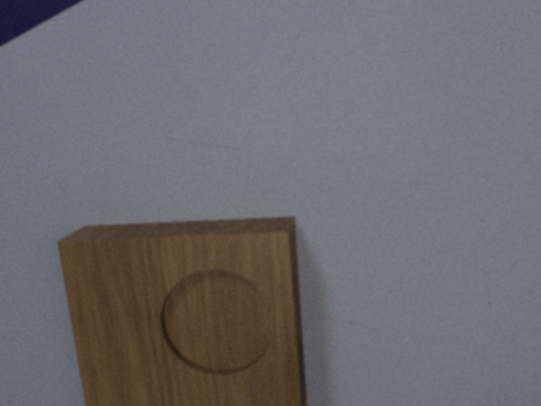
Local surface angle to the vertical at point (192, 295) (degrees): 90°
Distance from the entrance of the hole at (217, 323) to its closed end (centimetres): 0.4 centimetres
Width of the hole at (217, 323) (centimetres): 3.9 centimetres
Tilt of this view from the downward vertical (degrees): 13°
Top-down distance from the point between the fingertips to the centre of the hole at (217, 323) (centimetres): 3.6 centimetres
